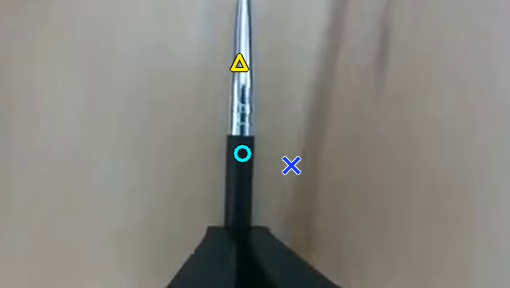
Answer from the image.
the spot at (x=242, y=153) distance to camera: 10.0 centimeters.
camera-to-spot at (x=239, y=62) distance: 9.9 centimeters.
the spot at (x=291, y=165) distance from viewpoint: 10.1 centimeters.
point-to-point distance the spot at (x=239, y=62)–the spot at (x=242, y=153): 1.8 centimeters.
